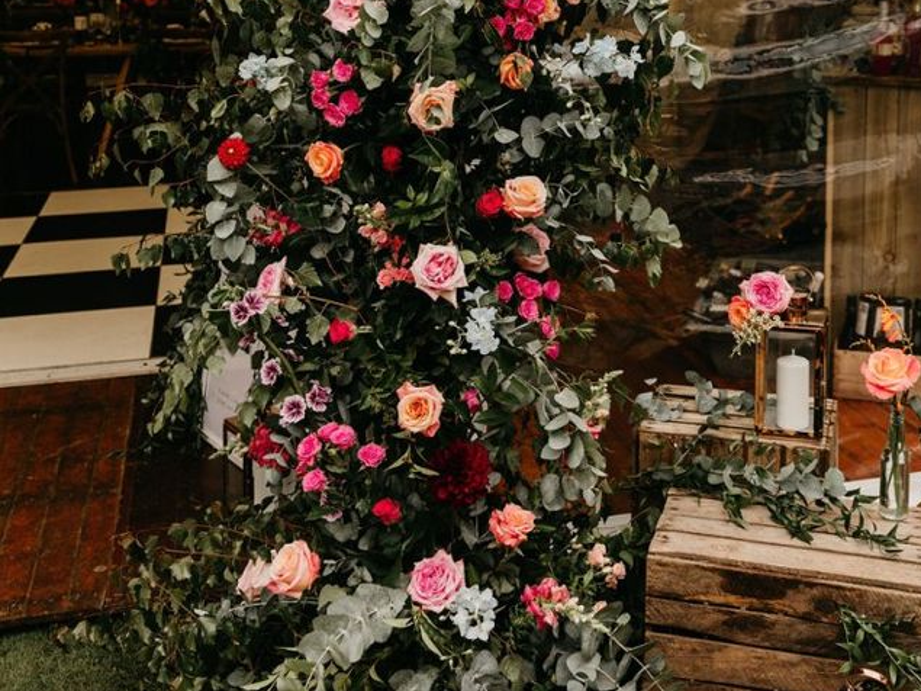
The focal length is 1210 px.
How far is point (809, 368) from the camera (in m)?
2.648
